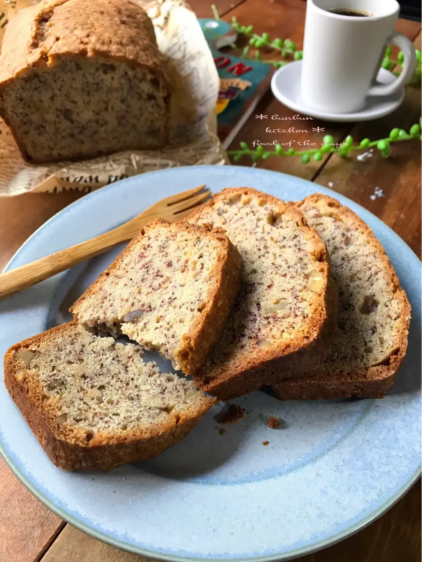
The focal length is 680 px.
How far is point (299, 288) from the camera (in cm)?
47.5
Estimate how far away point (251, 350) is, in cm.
45.9
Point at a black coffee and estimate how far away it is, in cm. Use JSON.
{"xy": [351, 12], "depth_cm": 57.8}
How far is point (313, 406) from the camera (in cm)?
45.4
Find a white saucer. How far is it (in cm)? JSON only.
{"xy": [296, 101], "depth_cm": 61.4}
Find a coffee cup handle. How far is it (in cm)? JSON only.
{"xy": [405, 69], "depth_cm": 60.1}
